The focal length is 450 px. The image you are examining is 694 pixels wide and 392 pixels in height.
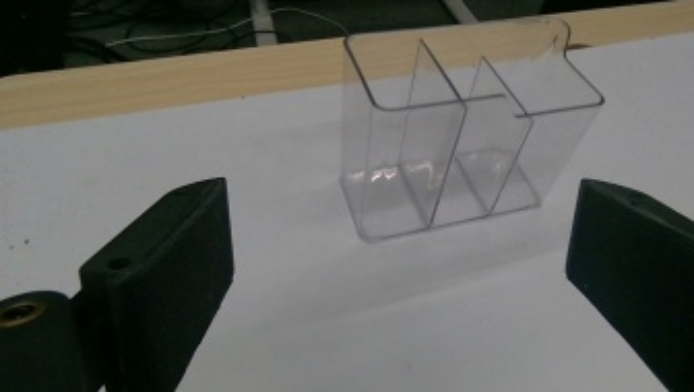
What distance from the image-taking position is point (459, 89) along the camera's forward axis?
0.266 meters

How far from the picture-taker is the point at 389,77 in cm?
24.5

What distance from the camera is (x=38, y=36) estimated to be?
1.226 m

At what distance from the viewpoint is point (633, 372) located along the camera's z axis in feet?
0.724

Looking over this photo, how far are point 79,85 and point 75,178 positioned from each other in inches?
5.09

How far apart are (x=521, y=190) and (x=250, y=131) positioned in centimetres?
18.9

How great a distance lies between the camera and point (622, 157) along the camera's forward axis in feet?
1.059

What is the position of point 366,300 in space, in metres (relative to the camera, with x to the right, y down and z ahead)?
(0.011, 0.057, 0.243)

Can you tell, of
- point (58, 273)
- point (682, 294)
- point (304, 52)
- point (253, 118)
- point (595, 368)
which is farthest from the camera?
point (304, 52)

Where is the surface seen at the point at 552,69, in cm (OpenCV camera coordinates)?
(11.9, -7.4, 25.3)

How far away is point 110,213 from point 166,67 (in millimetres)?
178

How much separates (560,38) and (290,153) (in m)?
0.182

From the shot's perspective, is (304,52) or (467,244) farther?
(304,52)

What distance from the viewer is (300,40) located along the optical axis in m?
1.475

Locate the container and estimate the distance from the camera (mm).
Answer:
(465,139), 214 mm

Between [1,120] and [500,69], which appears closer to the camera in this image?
[500,69]

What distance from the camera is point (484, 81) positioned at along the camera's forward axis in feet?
0.841

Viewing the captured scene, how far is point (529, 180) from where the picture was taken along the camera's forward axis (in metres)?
0.261
